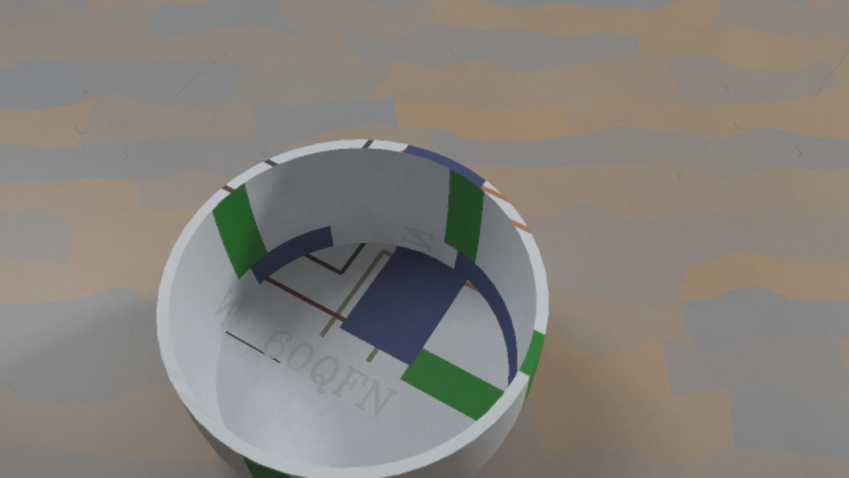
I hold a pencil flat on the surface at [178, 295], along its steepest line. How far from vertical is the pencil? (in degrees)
1
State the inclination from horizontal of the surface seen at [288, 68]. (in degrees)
0
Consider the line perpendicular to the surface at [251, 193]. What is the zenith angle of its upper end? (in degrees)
90
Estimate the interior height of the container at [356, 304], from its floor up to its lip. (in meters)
0.05
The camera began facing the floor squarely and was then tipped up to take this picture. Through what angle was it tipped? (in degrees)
33
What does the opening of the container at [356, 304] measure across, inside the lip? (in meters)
0.11
